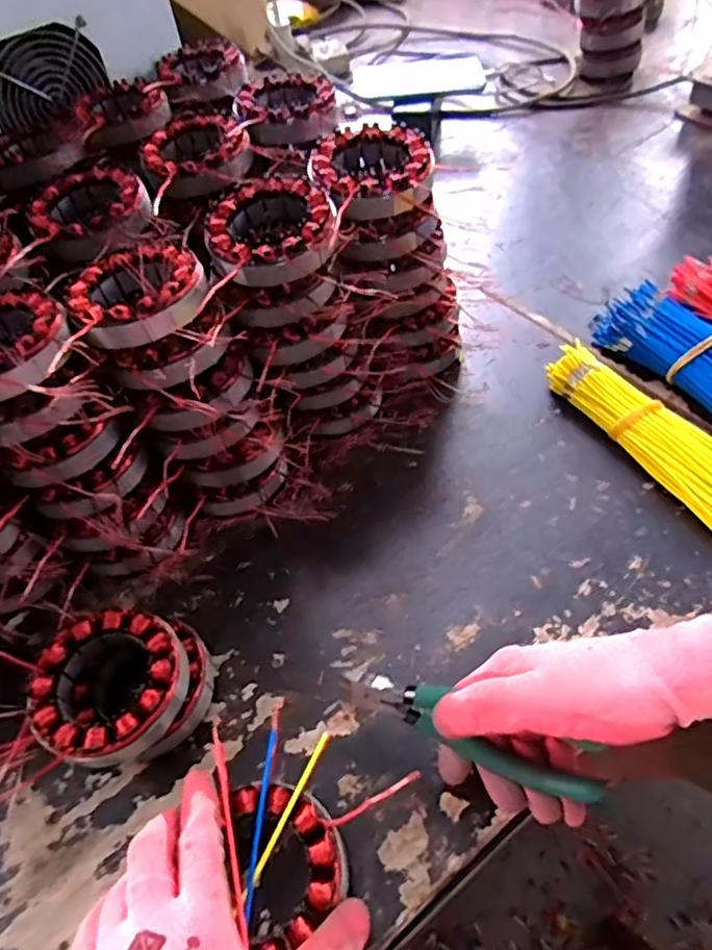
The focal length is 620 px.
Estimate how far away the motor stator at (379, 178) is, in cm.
44.7
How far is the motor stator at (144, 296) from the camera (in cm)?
40.1
